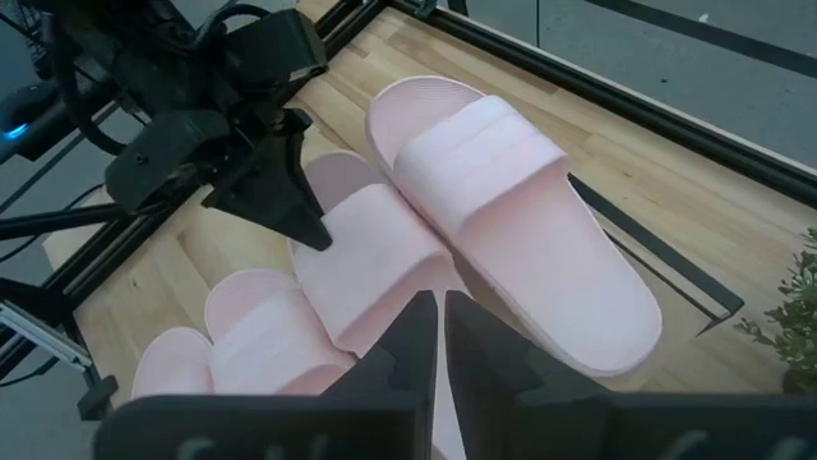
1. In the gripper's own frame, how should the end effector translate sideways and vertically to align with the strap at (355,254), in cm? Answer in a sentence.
The gripper should go 4.5 centimeters to the left and 5.5 centimeters down.
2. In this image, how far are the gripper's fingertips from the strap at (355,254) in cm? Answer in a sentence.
I estimate 17.1 centimeters.
